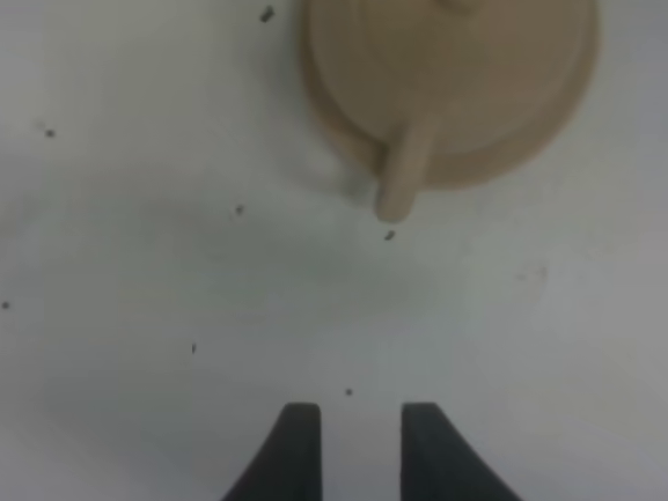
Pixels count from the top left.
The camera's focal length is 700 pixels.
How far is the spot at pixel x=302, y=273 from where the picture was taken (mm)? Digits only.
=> 288
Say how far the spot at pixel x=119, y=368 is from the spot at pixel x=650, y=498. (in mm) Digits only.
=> 227
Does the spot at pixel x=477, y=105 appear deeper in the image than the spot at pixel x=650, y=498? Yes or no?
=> No
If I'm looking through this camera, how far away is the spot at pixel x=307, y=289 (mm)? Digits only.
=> 288
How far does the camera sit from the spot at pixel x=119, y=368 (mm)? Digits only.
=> 303
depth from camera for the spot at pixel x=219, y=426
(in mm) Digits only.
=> 301
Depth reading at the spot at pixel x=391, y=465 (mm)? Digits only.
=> 298
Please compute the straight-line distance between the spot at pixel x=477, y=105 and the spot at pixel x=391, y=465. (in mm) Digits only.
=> 158
